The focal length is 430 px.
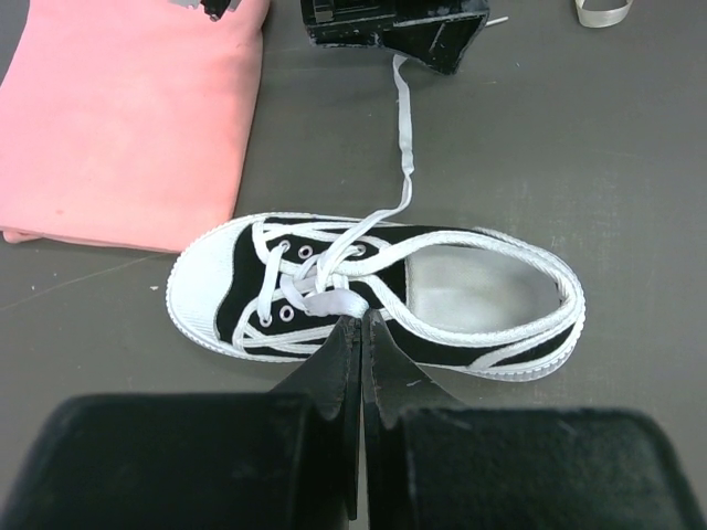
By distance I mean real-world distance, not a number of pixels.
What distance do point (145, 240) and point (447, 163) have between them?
0.222 metres

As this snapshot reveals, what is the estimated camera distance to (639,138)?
0.276 meters

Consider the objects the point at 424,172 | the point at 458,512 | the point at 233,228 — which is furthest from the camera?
the point at 424,172

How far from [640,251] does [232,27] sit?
0.327 meters

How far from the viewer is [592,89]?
29.0 cm

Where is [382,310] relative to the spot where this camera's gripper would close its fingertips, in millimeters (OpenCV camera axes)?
(10, 1, 48)

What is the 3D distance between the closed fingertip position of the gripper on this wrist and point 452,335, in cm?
6.0

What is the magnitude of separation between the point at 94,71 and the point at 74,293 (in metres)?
0.181

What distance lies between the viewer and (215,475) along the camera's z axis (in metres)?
0.031

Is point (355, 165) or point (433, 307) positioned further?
point (355, 165)

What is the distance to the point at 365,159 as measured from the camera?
1.011ft

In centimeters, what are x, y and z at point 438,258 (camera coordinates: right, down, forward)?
(4.4, -0.4, 24.4)

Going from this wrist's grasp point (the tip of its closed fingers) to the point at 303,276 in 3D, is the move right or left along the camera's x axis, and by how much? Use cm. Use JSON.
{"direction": "left", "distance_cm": 3.1}

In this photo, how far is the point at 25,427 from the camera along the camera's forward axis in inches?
12.07

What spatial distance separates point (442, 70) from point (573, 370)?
0.214 m

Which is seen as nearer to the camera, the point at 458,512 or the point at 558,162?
the point at 458,512

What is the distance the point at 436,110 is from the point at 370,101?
0.164ft

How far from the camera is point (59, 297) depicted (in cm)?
32.8

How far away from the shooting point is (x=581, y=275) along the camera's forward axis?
263mm

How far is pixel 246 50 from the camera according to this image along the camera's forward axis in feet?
1.059

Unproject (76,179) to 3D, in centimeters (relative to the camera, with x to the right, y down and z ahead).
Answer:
(-21.8, -6.7, 32.9)

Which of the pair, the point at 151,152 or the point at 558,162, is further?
the point at 151,152

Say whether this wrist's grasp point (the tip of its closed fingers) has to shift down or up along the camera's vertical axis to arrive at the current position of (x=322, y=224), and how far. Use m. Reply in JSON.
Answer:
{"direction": "up", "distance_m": 0.043}

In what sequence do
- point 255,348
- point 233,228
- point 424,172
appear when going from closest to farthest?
1. point 255,348
2. point 233,228
3. point 424,172

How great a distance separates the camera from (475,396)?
10.14 inches

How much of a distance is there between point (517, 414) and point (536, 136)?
295mm

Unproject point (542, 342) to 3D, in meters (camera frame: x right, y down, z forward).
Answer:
(0.080, 0.034, 0.188)
